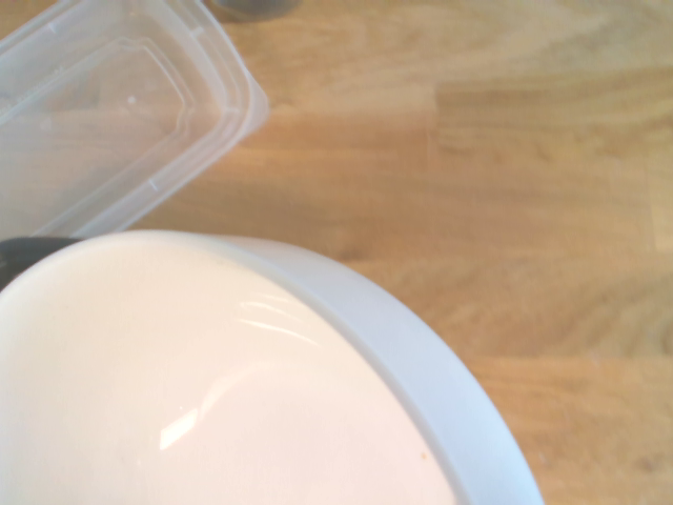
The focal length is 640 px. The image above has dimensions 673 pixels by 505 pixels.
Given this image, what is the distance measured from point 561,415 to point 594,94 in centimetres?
16.2

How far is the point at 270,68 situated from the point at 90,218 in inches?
5.11

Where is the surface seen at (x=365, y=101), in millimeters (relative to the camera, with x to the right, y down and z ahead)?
(15, -80, 349)

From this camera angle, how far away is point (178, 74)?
370 mm

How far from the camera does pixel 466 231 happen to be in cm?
31.9

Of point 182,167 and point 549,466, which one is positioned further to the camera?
point 182,167

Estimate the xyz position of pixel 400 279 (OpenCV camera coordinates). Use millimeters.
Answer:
(31, 16, 317)

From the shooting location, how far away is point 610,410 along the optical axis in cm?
28.4

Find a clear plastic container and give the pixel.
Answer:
(106, 117)

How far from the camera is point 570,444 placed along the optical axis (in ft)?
0.927

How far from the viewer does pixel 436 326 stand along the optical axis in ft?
1.008

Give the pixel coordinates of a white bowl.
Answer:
(211,390)

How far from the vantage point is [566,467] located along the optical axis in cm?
28.0

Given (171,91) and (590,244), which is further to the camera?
(171,91)

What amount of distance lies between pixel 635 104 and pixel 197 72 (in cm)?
23.6

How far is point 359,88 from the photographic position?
35.2 centimetres

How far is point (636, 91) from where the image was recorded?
1.069 ft

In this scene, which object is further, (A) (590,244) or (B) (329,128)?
(B) (329,128)

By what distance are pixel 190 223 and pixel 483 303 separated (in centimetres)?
15.8
